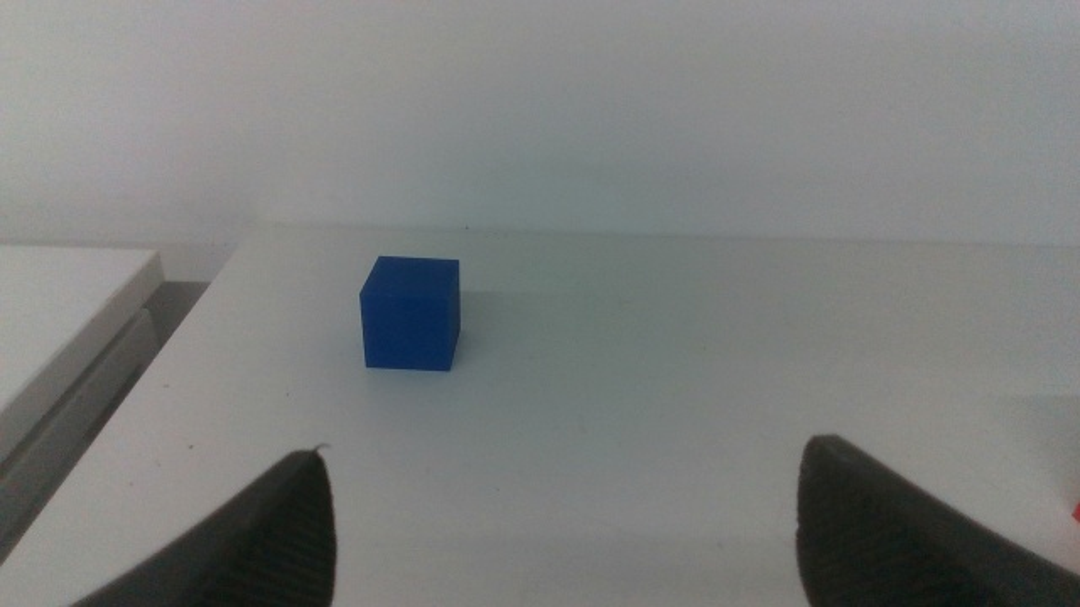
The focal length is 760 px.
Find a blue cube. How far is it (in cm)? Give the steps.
Location: (410, 294)
Edges: (410, 258), (410, 368)
Size in the image = 368 - 258 = 110 px
Actual size ≈ 6.8 cm
Depth = focal length · actual size / size in the image = 760 · 6.8 / 110 = 47.0 cm
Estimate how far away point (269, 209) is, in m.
0.631
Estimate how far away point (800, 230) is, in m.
0.648
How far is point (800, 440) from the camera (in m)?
0.411
